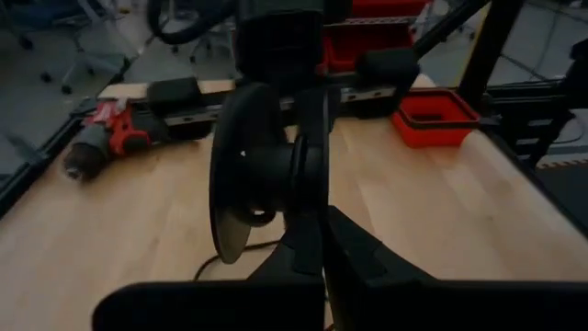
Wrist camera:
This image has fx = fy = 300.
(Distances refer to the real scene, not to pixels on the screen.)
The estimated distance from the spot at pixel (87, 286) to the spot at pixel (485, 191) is 50.1 cm.
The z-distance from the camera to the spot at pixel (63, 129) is 50.2 cm.
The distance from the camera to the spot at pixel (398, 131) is 52.5 cm.
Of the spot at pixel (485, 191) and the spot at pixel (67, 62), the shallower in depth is the spot at pixel (485, 191).
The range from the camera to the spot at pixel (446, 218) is 37.5 cm.
